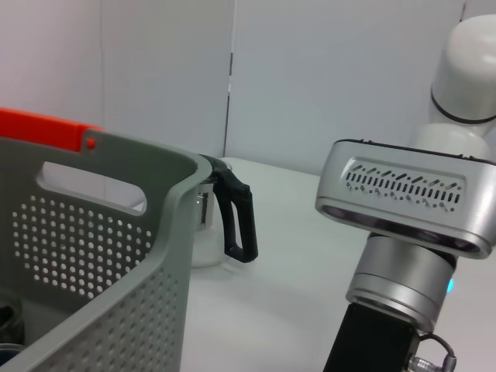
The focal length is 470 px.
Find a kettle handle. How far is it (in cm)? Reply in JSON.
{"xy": [231, 191], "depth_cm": 52.2}
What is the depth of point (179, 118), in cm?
78.6
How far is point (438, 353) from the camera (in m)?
0.463
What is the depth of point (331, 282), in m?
0.563
